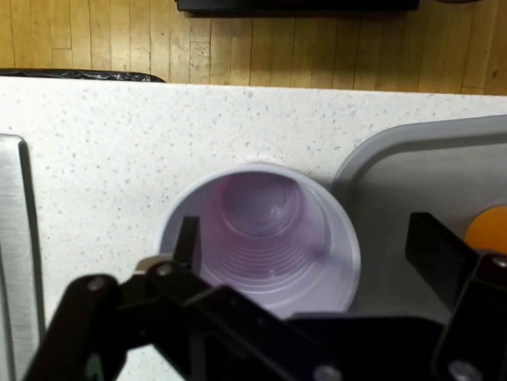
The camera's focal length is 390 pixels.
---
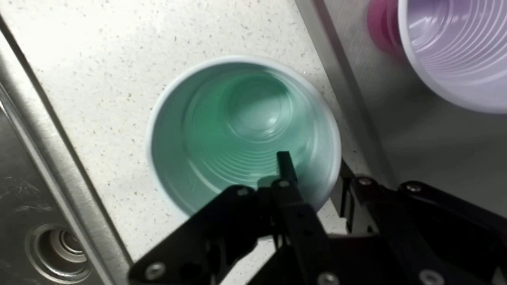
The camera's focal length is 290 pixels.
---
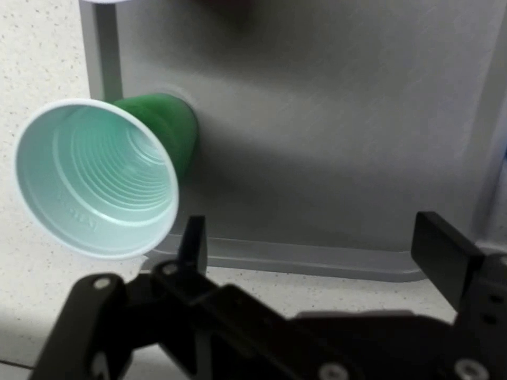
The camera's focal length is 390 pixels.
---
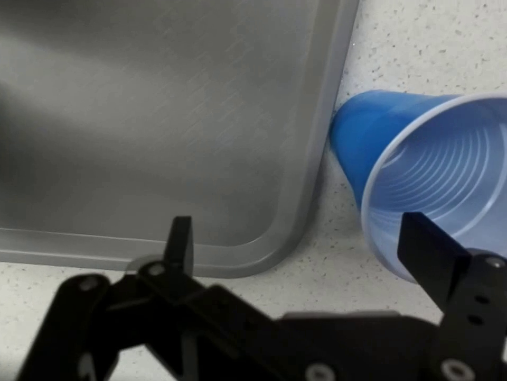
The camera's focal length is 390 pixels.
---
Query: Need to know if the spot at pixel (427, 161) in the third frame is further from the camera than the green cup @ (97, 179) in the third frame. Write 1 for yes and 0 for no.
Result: 1
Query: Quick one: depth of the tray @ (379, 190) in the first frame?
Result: 28.7 centimetres.
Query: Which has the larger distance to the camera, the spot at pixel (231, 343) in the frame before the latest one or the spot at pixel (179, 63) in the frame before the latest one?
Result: The spot at pixel (179, 63) in the frame before the latest one.
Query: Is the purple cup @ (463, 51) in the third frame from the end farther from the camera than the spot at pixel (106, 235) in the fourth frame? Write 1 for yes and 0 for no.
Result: 0
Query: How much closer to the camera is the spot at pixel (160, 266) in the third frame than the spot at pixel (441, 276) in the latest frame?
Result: 2.1 centimetres.
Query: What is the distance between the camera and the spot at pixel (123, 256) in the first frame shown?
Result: 29.8 centimetres.
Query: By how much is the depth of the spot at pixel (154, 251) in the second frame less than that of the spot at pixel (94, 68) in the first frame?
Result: 102.5 centimetres.
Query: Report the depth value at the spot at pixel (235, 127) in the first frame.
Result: 28.0 centimetres.
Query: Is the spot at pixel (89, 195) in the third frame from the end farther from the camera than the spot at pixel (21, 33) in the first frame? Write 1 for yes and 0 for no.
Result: 0
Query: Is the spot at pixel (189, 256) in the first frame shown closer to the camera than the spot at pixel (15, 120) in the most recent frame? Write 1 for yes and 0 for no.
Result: 1
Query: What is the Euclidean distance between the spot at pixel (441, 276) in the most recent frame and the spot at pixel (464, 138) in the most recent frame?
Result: 13.1 centimetres.
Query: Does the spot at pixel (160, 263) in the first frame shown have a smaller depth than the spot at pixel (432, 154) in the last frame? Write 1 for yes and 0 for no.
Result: 1
